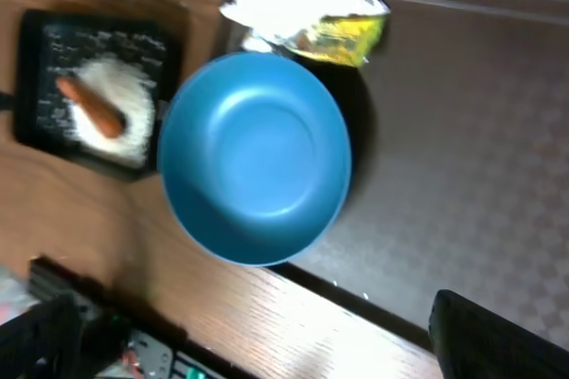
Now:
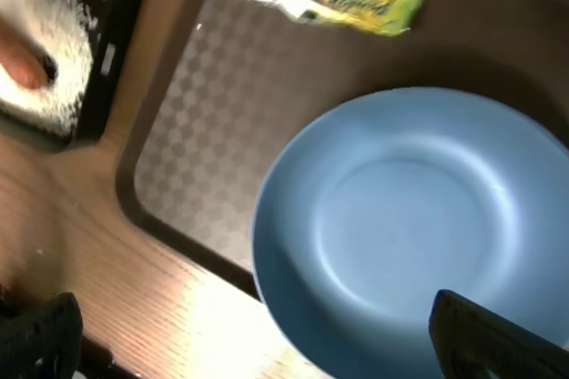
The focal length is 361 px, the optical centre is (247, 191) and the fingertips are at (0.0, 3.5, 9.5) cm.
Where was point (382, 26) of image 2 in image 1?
[353, 59]
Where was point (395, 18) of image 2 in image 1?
[361, 53]
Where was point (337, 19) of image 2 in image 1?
[319, 59]
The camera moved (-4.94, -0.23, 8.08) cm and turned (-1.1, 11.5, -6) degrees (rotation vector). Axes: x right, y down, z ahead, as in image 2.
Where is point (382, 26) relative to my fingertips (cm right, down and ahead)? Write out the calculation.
In image 1: (353, 59)
Lens distortion: small
Corrected for the turn = (353, 59) rotated by (1.1, -11.5, 6) degrees = (291, 64)
Disparity in x = 291 - 382 = -91 px
Pixels from centre = 291 - 247 = 44 px
Depth = (focal length × move right - pixels from centre × move ahead) / disparity = (361 × (-4.94) - 44 × 8.08) / (-91) = (-1783.34 - 355.52) / (-91) = -2138.86 / (-91) = 23.5 cm
Right of the camera ≈ 8.8 cm
Down from the camera ≈ -10.9 cm
From the fingertips = (right, down, depth) - fingertips = (8.8, -10.9, 23.5) - (0.0, 3.5, 9.5) = (8.8, -14.4, 14.0) cm
If I closed now, would that point be between the fingertips? no
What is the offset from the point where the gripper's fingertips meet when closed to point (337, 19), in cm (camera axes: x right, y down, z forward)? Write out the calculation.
In image 1: (319, 59)
Lens distortion: small
Corrected for the turn = (319, 59) rotated by (1.1, -11.5, 6) degrees = (259, 59)
Disparity in x = 259 - 337 = -78 px
Pixels from centre = 259 - 247 = 12 px
Depth = (focal length × move right - pixels from centre × move ahead) / disparity = (361 × (-4.94) - 12 × 8.08) / (-78) = (-1783.34 - 96.96) / (-78) = -1880.3 / (-78) = 24.1 cm
Right of the camera = (x - centre x) × depth / focal length = (337 - 247) × 24.1 / 361 = 6.0 cm
Down from the camera = (y - centre y) × depth / focal length = (19 - 191) × 24.1 / 361 = -11.5 cm
From the fingertips = (right, down, depth) - fingertips = (6.0, -11.5, 24.1) - (0.0, 3.5, 9.5) = (6.0, -15.0, 14.6) cm
If I closed now, would that point be between the fingertips? no
